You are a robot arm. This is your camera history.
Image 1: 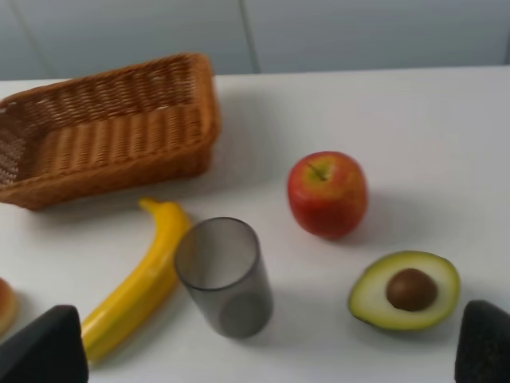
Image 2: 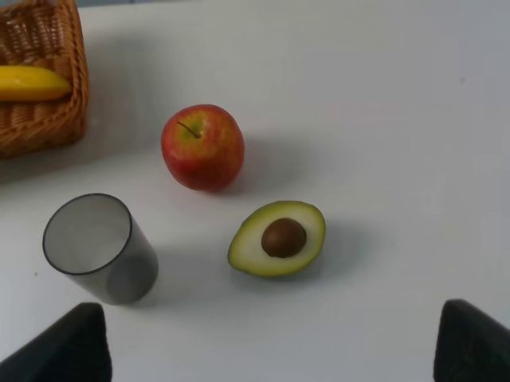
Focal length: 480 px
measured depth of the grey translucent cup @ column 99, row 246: 0.441 m
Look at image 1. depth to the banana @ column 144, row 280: 0.454 m
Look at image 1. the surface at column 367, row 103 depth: 0.625 m
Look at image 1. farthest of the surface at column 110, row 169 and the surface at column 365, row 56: the surface at column 365, row 56
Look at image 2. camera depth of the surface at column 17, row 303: 0.461 m
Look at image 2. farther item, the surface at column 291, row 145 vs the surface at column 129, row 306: the surface at column 291, row 145
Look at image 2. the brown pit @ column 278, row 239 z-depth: 0.420 m
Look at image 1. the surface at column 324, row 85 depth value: 0.669 m
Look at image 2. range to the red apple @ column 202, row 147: 0.446 m
